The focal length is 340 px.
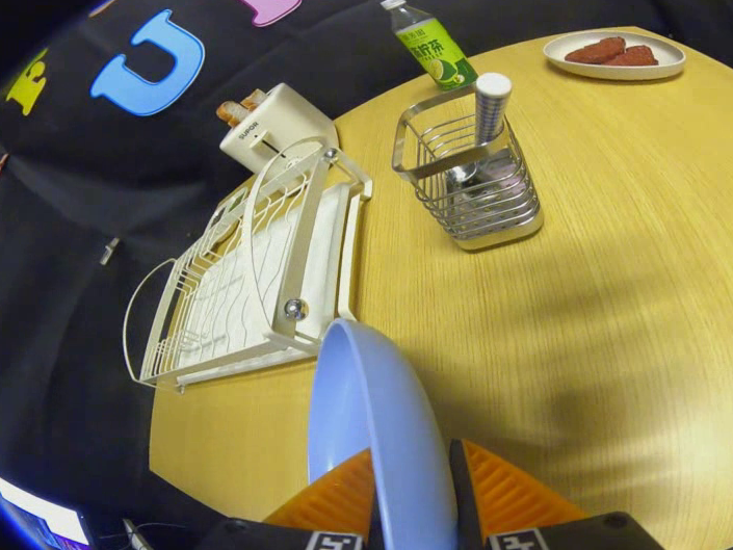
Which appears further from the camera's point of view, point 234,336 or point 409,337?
point 234,336

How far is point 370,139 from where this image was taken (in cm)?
47.2

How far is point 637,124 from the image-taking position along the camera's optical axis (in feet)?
0.658

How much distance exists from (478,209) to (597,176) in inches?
4.24

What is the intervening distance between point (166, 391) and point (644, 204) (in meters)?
0.718

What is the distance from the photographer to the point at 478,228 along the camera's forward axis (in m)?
0.214

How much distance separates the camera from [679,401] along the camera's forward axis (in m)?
0.100

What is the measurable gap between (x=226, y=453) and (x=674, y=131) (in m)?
0.581

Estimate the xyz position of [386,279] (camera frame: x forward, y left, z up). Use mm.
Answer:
(286, -16, -4)

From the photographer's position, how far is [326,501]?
82mm

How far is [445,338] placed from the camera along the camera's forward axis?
218mm

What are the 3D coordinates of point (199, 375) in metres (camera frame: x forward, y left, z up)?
(0.400, 0.230, -0.144)

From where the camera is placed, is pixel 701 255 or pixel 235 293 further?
pixel 235 293

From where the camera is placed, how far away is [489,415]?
0.169 m

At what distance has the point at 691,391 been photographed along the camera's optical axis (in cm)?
9.8

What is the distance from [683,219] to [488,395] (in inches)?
7.19

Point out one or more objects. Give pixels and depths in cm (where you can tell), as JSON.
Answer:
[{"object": "spoon", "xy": [489, 114], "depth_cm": 11.7}, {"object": "light blue plate", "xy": [376, 442]}, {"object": "green drink bottle", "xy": [435, 47]}, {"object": "white toaster", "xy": [271, 124], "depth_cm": 41.6}, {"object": "metal wire basket", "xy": [470, 181]}, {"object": "wooden table", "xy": [687, 286], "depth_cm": 12.5}]

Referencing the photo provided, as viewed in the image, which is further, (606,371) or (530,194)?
(530,194)
